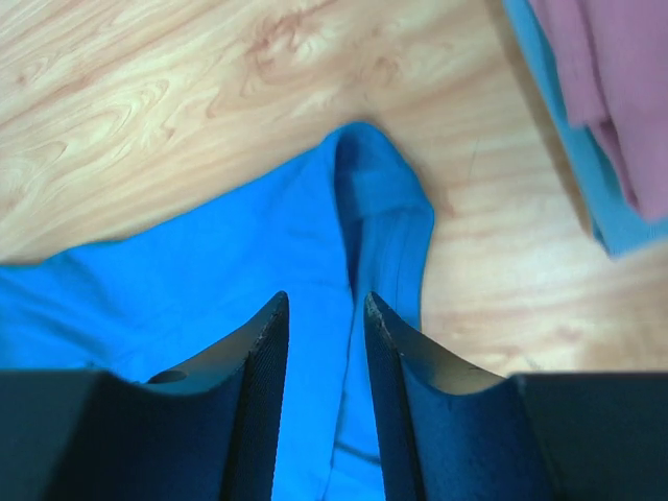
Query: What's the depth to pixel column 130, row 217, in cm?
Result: Approximately 26.5 cm
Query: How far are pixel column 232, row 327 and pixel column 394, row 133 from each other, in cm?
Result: Approximately 15.0 cm
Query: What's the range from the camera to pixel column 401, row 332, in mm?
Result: Approximately 106 mm
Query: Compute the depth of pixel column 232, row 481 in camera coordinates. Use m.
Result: Approximately 0.072 m
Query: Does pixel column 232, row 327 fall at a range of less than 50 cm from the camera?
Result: Yes
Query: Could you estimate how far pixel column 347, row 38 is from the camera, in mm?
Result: Approximately 199 mm
